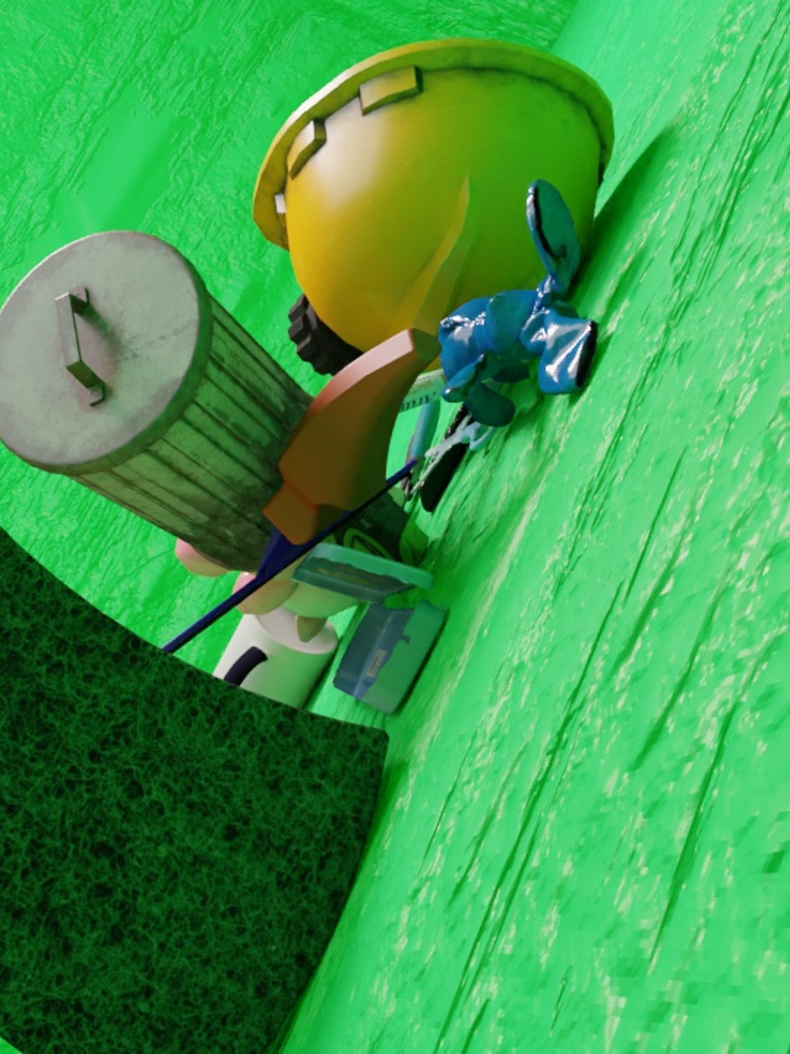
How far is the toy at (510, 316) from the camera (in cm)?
69.4
